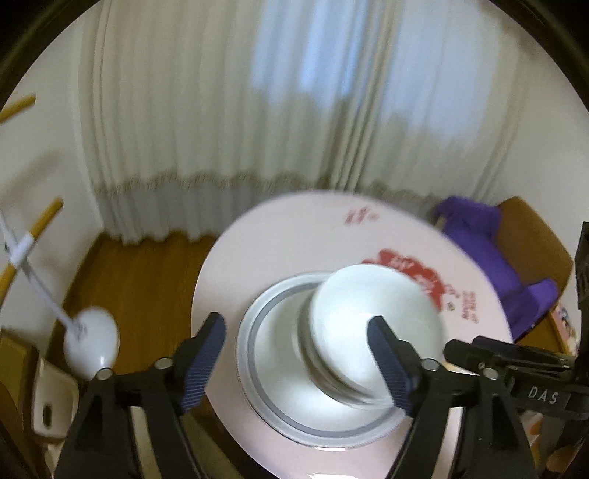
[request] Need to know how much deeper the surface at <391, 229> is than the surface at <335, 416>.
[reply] 12.3 inches.
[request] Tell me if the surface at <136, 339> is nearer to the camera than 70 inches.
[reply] Yes.
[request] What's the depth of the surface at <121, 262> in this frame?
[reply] 46.7 inches.
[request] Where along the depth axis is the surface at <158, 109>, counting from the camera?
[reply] 27.5 inches.
